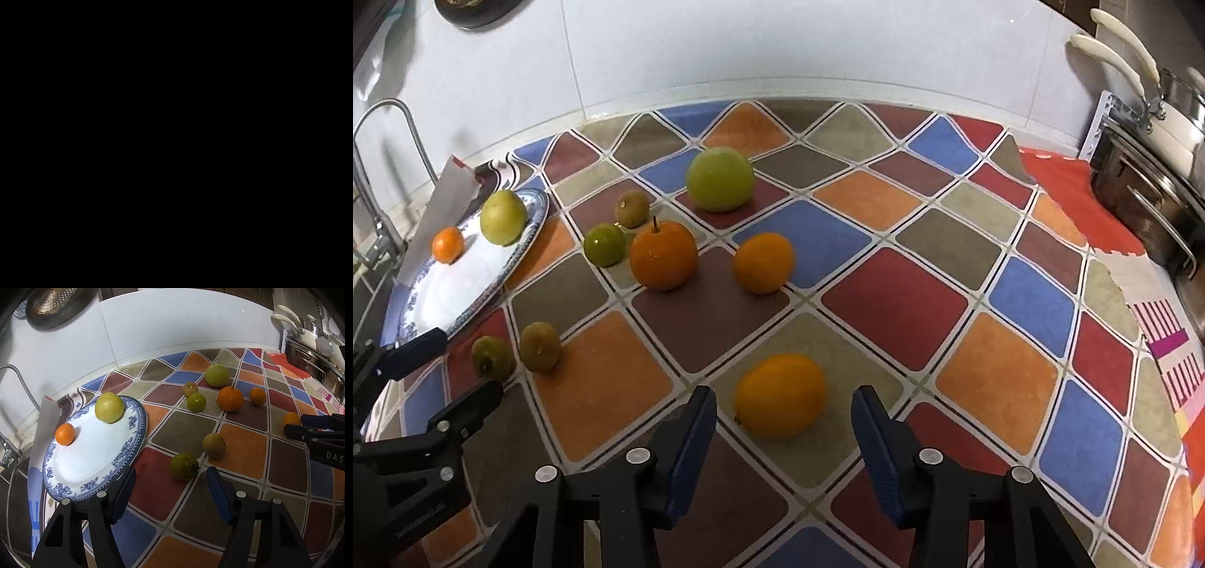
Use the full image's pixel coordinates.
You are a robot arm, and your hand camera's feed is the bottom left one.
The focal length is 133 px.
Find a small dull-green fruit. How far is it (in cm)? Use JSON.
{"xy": [184, 466], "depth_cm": 11.6}
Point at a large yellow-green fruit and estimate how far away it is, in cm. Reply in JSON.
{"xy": [109, 410], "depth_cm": 18.5}
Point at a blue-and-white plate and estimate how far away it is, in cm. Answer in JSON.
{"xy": [134, 437], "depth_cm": 16.7}
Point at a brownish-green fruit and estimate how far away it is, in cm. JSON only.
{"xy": [214, 445], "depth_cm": 13.0}
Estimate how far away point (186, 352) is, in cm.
31.0
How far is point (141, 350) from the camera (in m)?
0.296
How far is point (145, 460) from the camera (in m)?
0.155
